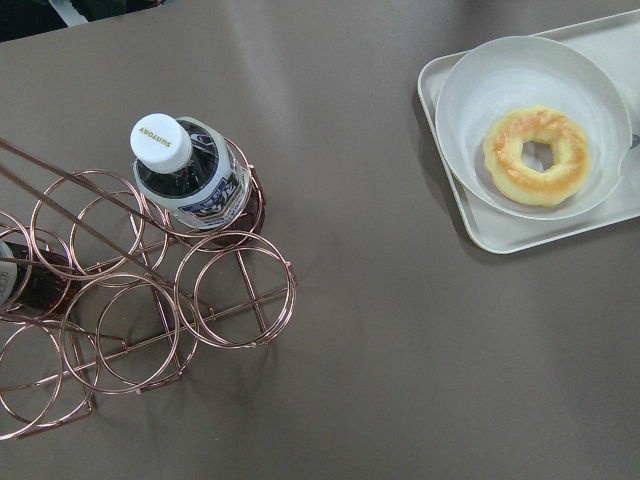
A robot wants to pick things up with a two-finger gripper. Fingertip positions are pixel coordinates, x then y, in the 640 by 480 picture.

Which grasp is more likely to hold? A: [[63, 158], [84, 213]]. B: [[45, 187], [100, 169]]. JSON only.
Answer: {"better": "B", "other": "blocked"}

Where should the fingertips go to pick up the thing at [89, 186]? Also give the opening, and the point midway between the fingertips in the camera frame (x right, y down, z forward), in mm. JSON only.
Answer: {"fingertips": [[49, 206], [87, 158]], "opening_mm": 61, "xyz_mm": [-255, -61, 470]}

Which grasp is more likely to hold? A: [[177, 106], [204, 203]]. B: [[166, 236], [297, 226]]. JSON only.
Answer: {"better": "A", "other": "slips"}

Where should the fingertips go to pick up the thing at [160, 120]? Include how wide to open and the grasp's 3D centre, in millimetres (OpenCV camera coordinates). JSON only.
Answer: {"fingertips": [[164, 214], [166, 106]], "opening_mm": 70, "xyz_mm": [-95, -51, 286]}

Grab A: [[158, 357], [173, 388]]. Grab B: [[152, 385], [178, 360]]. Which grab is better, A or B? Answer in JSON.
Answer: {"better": "A", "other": "too_narrow"}

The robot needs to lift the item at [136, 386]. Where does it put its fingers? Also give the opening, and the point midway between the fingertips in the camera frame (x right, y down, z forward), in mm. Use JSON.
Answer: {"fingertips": [[158, 356], [175, 377]], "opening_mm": 26, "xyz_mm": [-141, 114, 428]}

